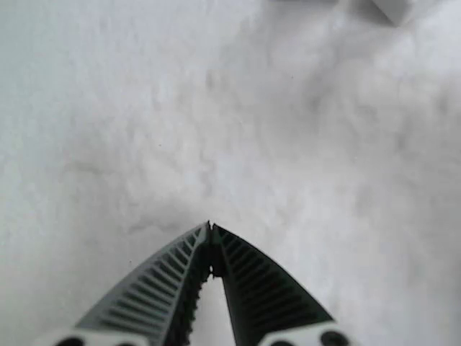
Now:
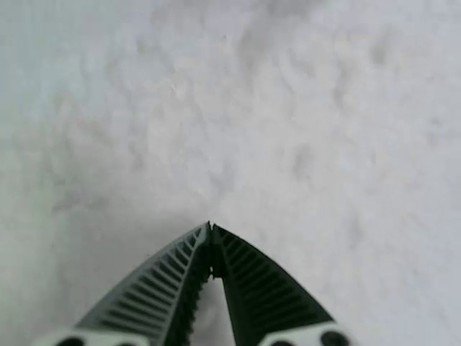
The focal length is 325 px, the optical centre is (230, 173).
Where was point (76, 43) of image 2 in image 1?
[147, 74]
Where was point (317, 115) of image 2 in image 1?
[379, 155]
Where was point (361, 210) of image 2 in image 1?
[419, 247]
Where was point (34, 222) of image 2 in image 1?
[111, 239]
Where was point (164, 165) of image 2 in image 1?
[232, 194]
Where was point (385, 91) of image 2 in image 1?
[445, 135]
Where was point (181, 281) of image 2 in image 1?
on the gripper
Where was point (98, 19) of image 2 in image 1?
[168, 52]
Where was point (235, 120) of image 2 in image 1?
[300, 156]
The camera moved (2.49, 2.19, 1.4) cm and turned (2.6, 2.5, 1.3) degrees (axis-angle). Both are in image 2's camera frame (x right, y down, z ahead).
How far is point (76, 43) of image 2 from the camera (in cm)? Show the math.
Match in image 1: (147, 74)
Lens distortion: small
With the camera's turn undone = (147, 74) rotated by (-2.6, -2.5, -1.3) degrees = (131, 91)
Shift in x = 131 - 76 = 55 px
Pixels from centre = 131 - 230 = -99 px
Depth = (focal length * move right - pixels from centre * move ahead) / shift = (325 * 2.49 - (-99) * 1.4) / 55 = (809.25 - (-138.6)) / 55 = 947.85 / 55 = 17.2 cm
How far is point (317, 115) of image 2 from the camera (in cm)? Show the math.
Match in image 1: (379, 155)
Lens distortion: small
With the camera's turn undone = (379, 155) rotated by (-2.6, -2.5, -1.3) degrees = (362, 167)
Shift in y = 167 - 115 = 52 px
Pixels from centre = 167 - 173 = -6 px
Depth = (focal length * move down - pixels from centre * move ahead) / shift = (325 * 2.19 - (-6) * 1.4) / 52 = (711.75 - (-8.4)) / 52 = 720.15 / 52 = 13.8 cm
